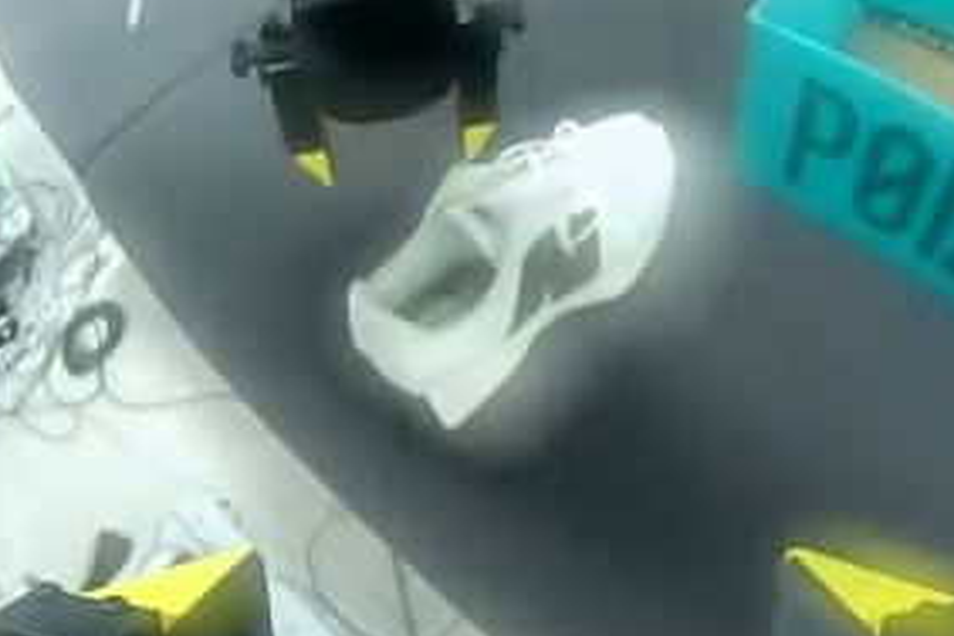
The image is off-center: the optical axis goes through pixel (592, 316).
**Question:** Give the 3D coordinates of the white sneaker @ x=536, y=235 relative to the camera origin, in inches, with the axis convention x right, y down, z forward.
**Answer:** [0.1, -1.7, 17.7]

